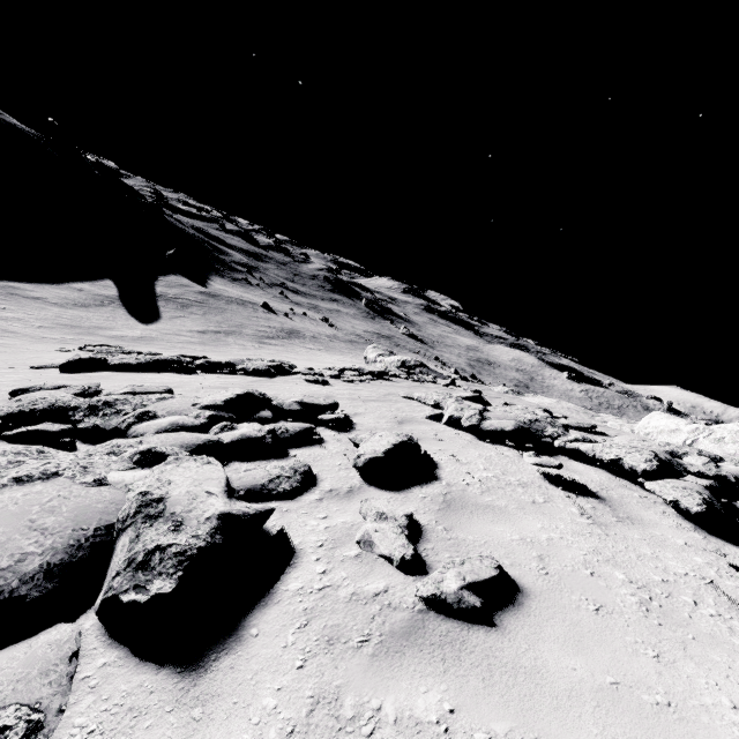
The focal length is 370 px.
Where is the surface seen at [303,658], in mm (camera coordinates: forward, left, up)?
(2137, 384, -1673)

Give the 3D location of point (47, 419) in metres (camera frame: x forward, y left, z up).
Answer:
(6.53, 5.68, -0.89)

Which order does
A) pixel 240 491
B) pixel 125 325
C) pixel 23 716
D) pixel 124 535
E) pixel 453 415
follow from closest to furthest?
pixel 23 716 < pixel 124 535 < pixel 240 491 < pixel 453 415 < pixel 125 325

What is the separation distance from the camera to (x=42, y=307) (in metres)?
33.5

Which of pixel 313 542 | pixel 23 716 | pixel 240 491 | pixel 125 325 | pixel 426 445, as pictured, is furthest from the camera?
pixel 125 325

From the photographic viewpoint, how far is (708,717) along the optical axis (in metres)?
1.86

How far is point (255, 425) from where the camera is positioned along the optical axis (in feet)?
20.2

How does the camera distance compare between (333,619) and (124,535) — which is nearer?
(333,619)

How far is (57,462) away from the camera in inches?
145

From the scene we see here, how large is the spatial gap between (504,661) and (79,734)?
7.16ft

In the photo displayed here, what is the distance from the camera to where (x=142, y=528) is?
2.75 m

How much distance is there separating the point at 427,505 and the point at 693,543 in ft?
9.22

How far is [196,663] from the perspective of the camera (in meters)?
2.09

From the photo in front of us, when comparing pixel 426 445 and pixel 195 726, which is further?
pixel 426 445

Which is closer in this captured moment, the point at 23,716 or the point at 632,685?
the point at 23,716

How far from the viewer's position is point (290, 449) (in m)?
5.80

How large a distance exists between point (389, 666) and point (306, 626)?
580 mm

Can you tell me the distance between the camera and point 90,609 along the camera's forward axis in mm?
2443

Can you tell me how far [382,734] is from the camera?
1.76 m

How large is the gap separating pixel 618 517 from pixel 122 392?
337 inches

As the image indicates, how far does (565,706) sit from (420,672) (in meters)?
0.74

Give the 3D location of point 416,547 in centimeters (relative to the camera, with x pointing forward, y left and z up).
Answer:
(322, -41, -155)

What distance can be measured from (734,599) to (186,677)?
4005 millimetres
